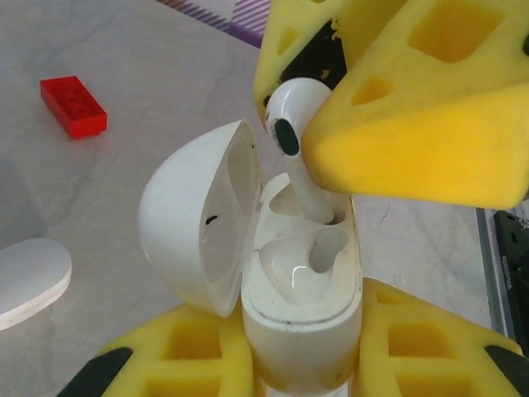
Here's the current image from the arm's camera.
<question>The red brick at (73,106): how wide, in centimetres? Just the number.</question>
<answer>3.7</answer>
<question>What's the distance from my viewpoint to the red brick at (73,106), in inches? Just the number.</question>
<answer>13.8</answer>
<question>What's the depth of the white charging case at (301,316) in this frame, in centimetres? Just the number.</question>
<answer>5.8</answer>
